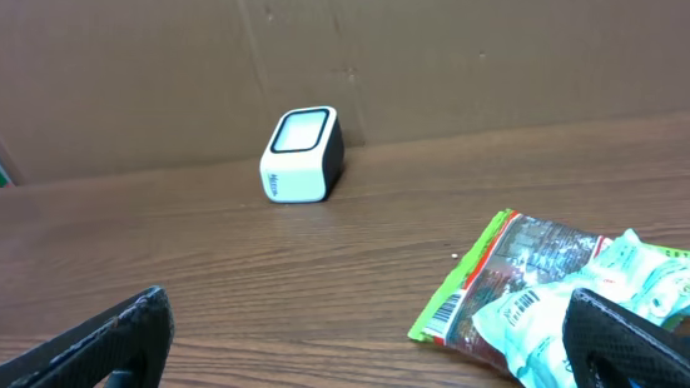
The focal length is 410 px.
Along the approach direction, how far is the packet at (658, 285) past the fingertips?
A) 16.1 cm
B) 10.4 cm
B
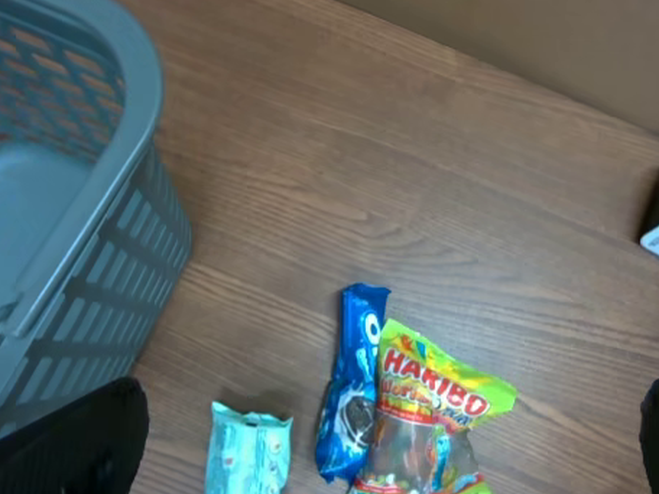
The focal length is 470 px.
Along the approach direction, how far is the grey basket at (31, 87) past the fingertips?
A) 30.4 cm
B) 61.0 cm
A
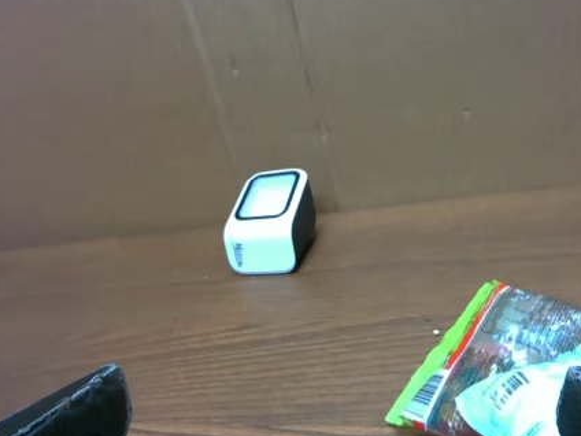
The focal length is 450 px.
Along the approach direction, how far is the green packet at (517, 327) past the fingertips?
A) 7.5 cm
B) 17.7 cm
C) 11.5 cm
B
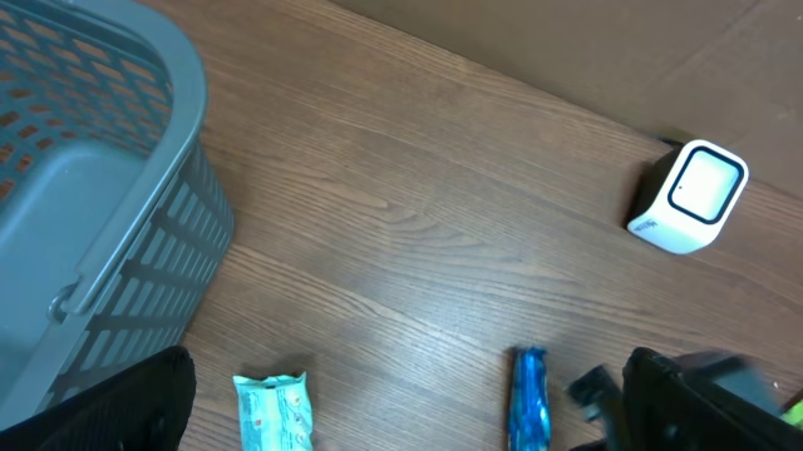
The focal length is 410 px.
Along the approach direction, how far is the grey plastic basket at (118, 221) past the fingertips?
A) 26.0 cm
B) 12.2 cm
B
